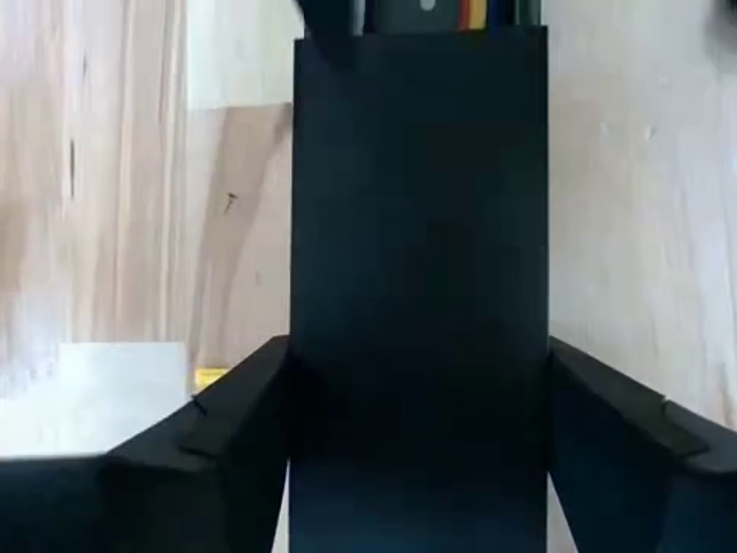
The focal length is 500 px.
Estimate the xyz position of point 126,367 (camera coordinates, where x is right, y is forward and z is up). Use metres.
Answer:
(-0.075, 0.154, -0.028)

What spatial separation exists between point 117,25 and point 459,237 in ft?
0.49

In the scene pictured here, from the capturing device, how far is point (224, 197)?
15.4cm

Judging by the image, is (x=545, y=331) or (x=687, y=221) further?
(x=687, y=221)

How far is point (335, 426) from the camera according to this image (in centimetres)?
8.8

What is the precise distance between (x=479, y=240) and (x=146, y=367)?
114mm

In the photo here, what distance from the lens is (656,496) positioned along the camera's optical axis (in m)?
0.06

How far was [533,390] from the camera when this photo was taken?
8.7cm

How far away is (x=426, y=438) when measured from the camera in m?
0.09

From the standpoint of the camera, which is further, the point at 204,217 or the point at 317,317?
the point at 204,217

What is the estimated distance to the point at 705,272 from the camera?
0.13 metres

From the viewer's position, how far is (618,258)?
134mm

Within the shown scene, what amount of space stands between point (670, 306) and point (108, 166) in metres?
0.17

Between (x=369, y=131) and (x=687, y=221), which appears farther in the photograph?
(x=687, y=221)

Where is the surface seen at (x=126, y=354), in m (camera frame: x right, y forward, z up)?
(-0.075, 0.154, -0.024)

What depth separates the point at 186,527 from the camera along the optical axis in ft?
0.16

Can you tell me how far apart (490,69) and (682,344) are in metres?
0.09

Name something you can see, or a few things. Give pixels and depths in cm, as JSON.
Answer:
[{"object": "flat black cover", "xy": [421, 277], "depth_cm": 8.9}]
